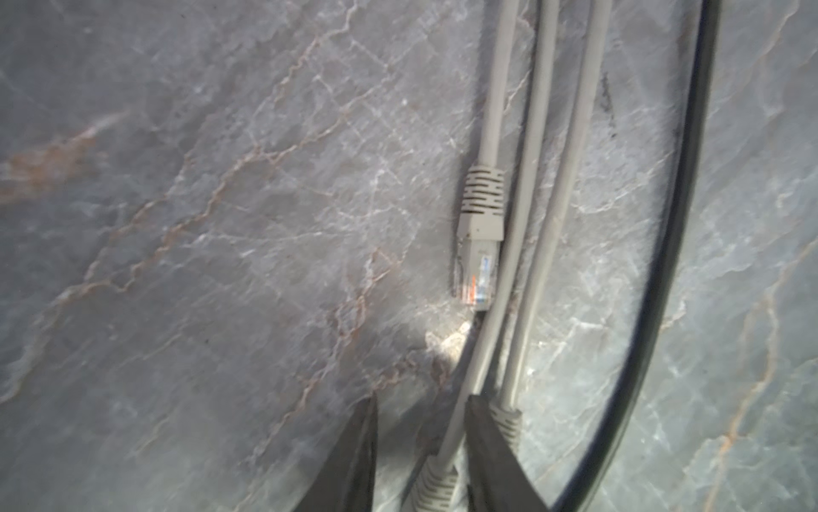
Is the free plug at 480,239 within a radius of 3cm around the gripper fingertips?
no
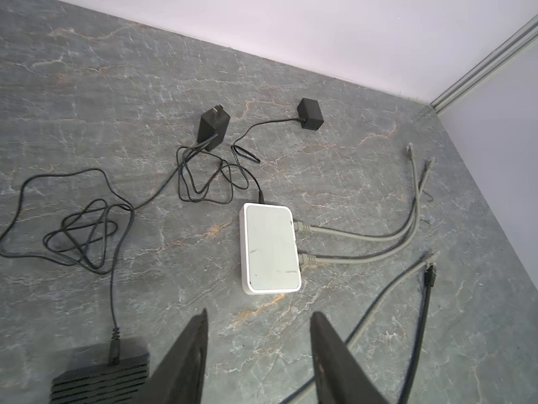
Is the white switch at 271,251 within a radius of 40cm around the gripper fingertips?
yes
